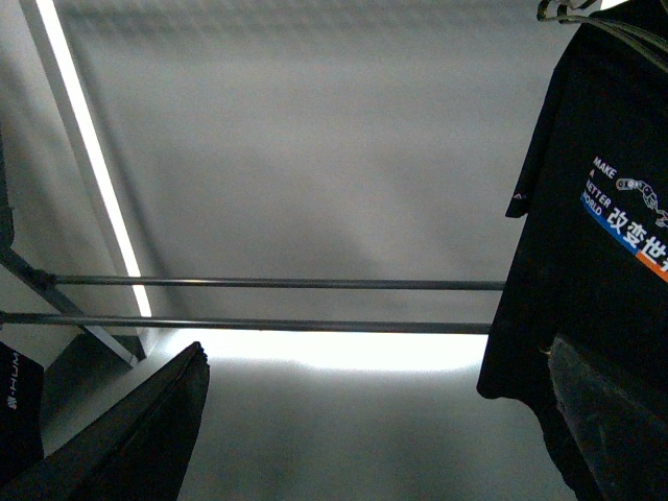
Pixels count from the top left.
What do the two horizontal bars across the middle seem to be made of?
Metal
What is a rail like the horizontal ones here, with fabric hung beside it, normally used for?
Hanging clothes
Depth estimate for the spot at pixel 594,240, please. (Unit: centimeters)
61.4 cm
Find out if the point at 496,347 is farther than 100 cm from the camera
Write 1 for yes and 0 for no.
0
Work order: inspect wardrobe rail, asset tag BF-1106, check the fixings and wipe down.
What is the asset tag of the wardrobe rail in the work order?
BF-1106
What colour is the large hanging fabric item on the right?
Black
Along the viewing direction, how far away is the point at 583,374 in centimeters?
8.5 cm
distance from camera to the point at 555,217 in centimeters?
66.8 cm
